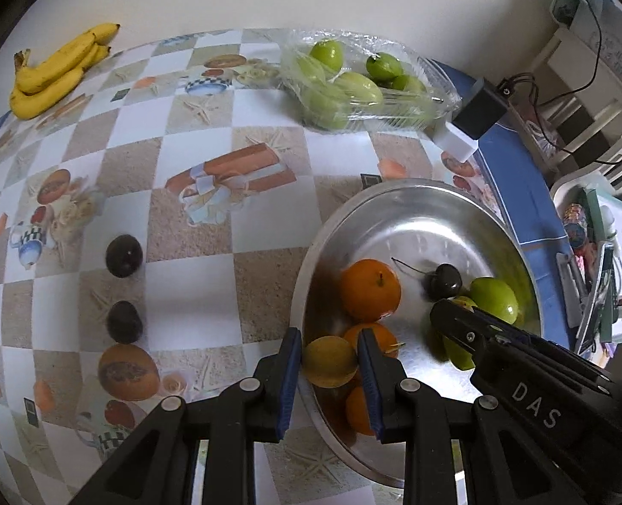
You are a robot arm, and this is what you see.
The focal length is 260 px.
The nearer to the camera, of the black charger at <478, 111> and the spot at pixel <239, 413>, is the spot at pixel <239, 413>.
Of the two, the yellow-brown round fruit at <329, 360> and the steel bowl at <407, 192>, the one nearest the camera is the yellow-brown round fruit.
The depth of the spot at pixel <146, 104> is 21.0 centimeters.
